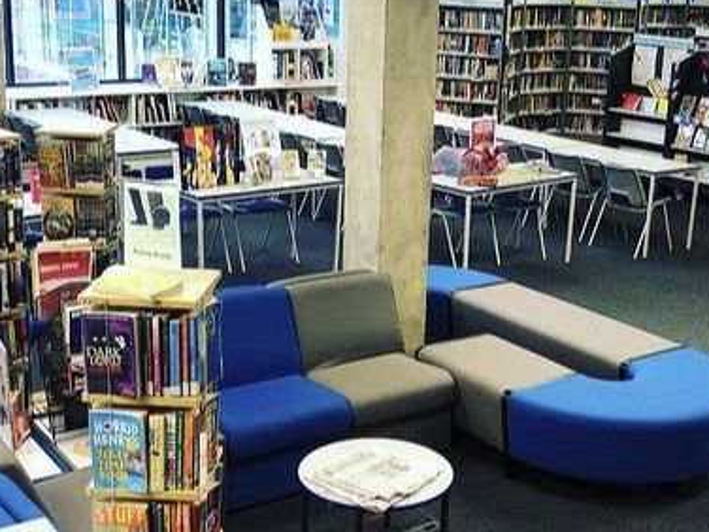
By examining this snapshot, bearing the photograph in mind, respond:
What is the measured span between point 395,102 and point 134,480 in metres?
4.03

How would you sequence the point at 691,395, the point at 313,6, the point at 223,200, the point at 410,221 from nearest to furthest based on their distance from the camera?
the point at 691,395
the point at 410,221
the point at 223,200
the point at 313,6

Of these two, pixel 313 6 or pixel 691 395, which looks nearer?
pixel 691 395

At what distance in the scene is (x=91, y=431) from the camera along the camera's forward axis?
340cm

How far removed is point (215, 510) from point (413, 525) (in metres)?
2.38

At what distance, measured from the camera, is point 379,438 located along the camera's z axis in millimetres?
5864

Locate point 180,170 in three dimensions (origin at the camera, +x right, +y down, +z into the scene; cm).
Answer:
(-146, -80, 972)

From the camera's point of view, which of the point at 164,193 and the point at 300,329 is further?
the point at 300,329

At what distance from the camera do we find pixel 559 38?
55.0 ft

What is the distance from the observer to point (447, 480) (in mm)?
5162

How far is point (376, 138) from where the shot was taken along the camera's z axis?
6.98m

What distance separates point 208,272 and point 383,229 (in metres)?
3.47

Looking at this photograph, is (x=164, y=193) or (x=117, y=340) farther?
(x=164, y=193)

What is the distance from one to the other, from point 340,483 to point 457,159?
554 cm

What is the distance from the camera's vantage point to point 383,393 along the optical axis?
6.16m

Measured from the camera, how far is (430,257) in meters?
10.8

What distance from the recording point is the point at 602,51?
55.8 ft

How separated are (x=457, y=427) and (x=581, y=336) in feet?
3.22

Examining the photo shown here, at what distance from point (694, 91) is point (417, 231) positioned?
7270 mm

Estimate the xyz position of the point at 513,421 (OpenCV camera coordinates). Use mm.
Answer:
(865, 845, 6095)

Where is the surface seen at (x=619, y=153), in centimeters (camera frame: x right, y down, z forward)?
(279, -118, 1183)

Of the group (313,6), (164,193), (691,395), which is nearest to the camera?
(164,193)

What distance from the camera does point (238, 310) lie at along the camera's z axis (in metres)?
6.28
